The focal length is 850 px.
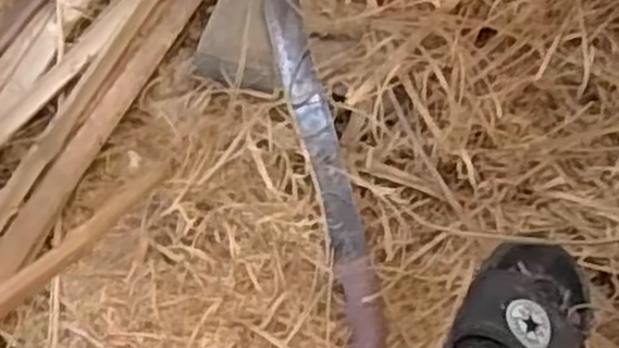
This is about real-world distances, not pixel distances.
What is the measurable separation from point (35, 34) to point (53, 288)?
0.26 m

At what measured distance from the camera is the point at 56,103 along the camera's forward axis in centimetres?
80.6

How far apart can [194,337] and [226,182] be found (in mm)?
142

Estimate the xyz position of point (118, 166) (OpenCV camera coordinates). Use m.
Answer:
(-0.186, -0.007, 0.814)

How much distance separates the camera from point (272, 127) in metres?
0.78

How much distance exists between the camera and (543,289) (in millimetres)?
735

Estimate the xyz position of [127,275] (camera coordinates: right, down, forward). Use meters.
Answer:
(-0.164, 0.092, 0.758)

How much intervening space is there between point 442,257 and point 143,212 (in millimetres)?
276

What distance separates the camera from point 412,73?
2.544 feet

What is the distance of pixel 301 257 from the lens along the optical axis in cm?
75.9

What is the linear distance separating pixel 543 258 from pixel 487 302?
72 millimetres

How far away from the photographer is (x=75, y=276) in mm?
765

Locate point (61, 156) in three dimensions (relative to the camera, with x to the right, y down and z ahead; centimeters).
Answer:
(-23.1, -1.7, 77.7)

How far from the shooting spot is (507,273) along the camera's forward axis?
0.73 meters

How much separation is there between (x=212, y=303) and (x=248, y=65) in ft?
0.74

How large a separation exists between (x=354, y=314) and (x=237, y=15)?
0.30 m

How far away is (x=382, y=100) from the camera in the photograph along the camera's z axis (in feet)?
2.60

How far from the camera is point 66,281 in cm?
76.3
